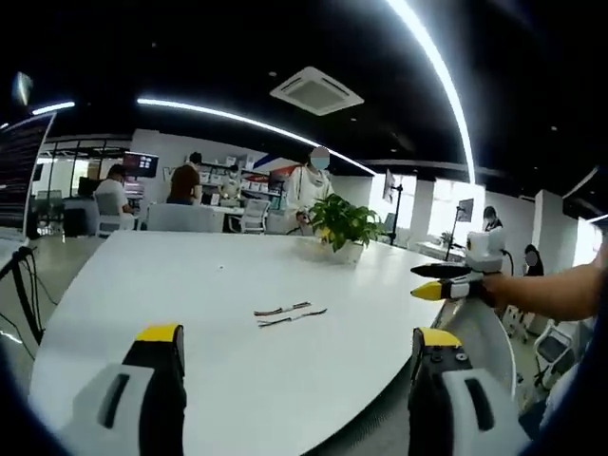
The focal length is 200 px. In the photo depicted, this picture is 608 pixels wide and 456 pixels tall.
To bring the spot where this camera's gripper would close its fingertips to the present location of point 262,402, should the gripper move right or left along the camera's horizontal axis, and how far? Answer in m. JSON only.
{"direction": "left", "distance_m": 0.047}

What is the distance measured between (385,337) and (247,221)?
290.6 cm

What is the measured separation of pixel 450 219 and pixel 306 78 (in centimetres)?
479.0

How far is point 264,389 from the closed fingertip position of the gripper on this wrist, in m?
0.19

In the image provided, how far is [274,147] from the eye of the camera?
5.96 m

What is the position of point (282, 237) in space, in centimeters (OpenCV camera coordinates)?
(-13.3, 0.6, 145.3)

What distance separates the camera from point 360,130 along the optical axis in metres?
3.66

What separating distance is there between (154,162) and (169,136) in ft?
8.84

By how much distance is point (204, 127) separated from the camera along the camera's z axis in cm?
454.7

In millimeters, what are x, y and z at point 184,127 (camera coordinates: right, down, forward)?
(-3240, -3052, 4290)

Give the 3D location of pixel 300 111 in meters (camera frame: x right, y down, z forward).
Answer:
(-0.006, -2.395, 3.290)

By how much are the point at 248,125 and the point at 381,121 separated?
129.32 inches

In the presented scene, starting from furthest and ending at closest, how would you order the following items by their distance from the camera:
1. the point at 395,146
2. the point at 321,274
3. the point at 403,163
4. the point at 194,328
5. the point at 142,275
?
the point at 403,163 → the point at 395,146 → the point at 321,274 → the point at 142,275 → the point at 194,328

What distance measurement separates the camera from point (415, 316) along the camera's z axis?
48.4 centimetres

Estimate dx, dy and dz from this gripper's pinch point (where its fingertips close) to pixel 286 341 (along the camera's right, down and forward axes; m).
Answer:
(-0.025, 0.145, 0.216)

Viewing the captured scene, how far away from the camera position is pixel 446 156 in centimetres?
348.3

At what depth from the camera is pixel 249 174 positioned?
18.930 feet

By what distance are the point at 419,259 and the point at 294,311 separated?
1378 millimetres

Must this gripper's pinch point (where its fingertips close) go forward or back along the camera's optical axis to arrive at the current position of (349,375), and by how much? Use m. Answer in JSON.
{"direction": "forward", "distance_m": 0.139}

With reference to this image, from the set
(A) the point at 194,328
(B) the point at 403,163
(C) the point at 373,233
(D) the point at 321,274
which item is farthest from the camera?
(B) the point at 403,163

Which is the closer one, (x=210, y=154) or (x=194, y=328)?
(x=194, y=328)

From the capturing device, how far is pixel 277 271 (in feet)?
2.39

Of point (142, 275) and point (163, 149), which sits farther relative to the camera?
point (163, 149)

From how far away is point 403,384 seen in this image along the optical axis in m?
0.24

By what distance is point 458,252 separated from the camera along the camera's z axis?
105.86 inches

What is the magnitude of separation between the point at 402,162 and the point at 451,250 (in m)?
3.07

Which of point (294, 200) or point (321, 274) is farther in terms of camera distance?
point (294, 200)
